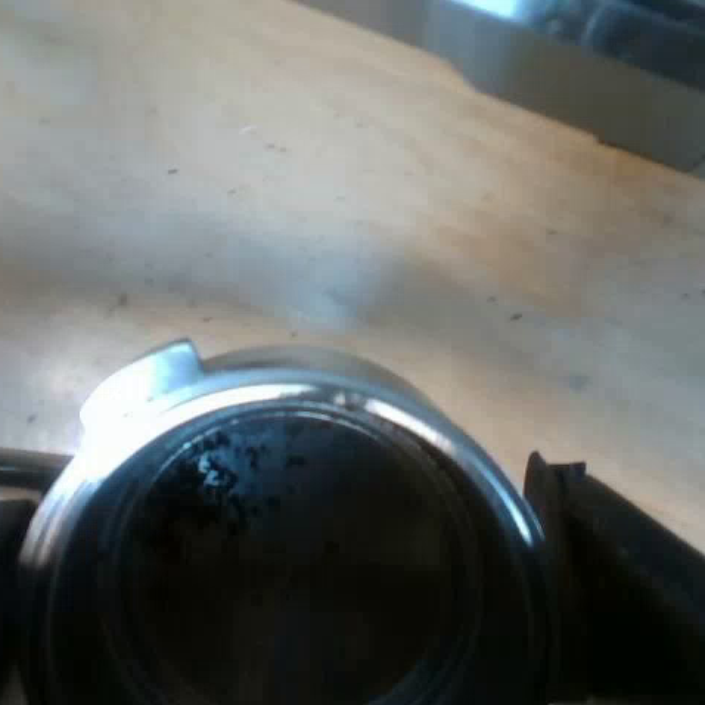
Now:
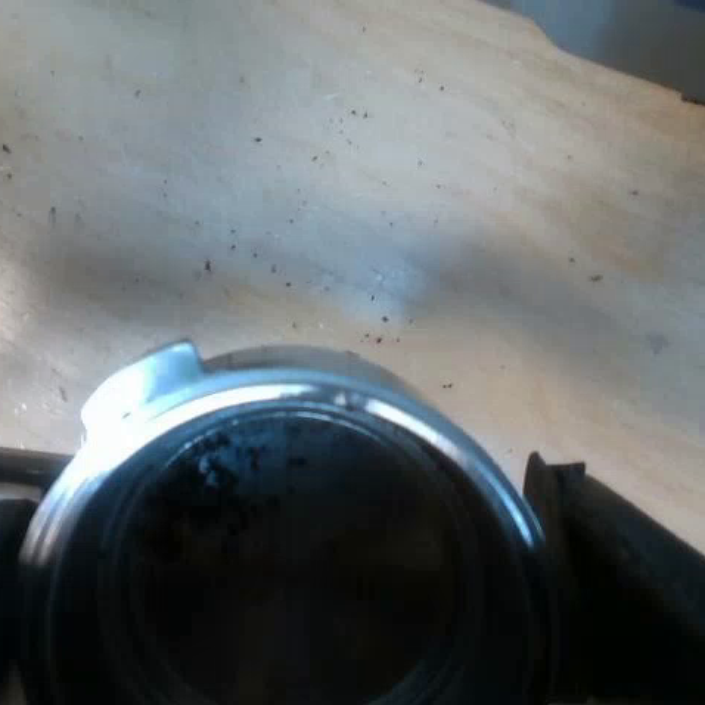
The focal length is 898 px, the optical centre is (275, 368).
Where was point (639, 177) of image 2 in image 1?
[556, 217]
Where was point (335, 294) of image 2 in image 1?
[254, 331]
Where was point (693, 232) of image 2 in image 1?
[610, 272]
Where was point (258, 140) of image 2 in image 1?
[172, 172]
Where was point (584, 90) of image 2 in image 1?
[502, 128]
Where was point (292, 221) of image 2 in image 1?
[209, 256]
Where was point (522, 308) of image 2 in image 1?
[442, 347]
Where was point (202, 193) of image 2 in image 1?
[115, 226]
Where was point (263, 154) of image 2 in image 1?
[177, 186]
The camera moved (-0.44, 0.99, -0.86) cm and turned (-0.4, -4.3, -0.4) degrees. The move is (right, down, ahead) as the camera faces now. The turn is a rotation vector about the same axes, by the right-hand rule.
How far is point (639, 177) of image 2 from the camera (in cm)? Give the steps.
Match in image 1: (556, 217)
Lens distortion: small
With the camera's turn undone = (556, 217) rotated by (0.4, 4.3, 0.4) degrees = (633, 209)
Disparity in y = 209 − 177 = 32 px
Pixels from centre = 209 − 368 = -159 px
Depth = (focal length × move down − pixels from centre × move ahead) ÷ disparity = (898 × 0.99 − (-159) × (-0.86)) ÷ 32 = (889.02 − 136.74) ÷ 32 = 752.28 ÷ 32 = 23.5 cm
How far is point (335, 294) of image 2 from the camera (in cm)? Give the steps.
Match in image 1: (254, 331)
Lens distortion: small
With the camera's turn undone = (254, 331) rotated by (0.4, 4.3, 0.4) degrees = (322, 325)
Disparity in y = 325 − 294 = 31 px
Pixels from centre = 325 − 368 = -43 px
Depth = (focal length × move down − pixels from centre × move ahead) ÷ disparity = (898 × 0.99 − (-43) × (-0.86)) ÷ 31 = (889.02 − 36.98) ÷ 31 = 852.04 ÷ 31 = 27.5 cm
